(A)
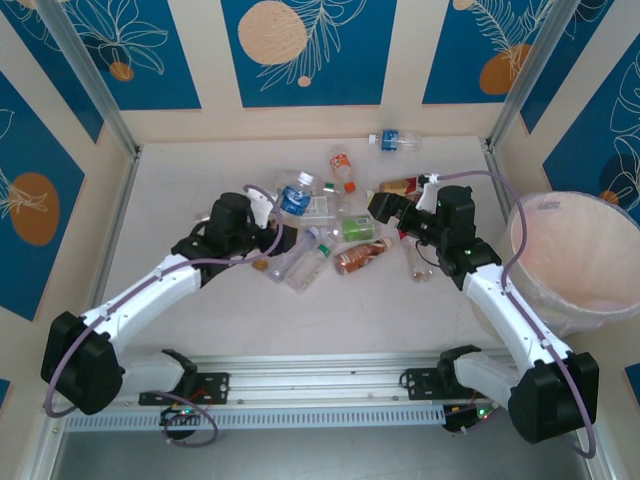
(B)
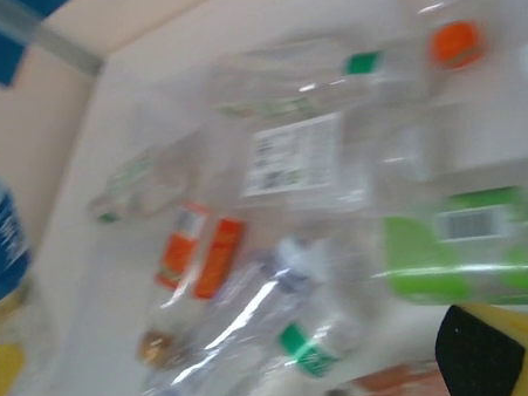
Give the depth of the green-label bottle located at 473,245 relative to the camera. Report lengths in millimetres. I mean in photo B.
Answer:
232
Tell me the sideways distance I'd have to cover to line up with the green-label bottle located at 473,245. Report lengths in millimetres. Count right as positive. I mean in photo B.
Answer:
133
